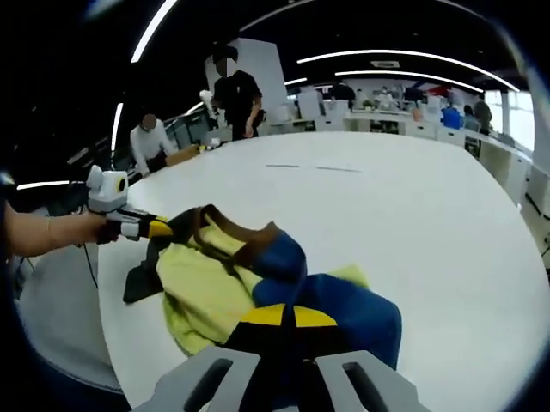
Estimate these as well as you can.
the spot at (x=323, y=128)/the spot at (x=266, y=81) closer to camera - The spot at (x=323, y=128)
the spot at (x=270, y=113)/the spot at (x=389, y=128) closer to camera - The spot at (x=270, y=113)
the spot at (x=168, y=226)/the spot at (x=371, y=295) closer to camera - The spot at (x=371, y=295)
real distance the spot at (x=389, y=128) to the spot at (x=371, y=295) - 15.7ft
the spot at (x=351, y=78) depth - 12.8ft
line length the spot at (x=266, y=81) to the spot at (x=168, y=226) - 11.6ft
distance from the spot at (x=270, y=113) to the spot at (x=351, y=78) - 11.6ft
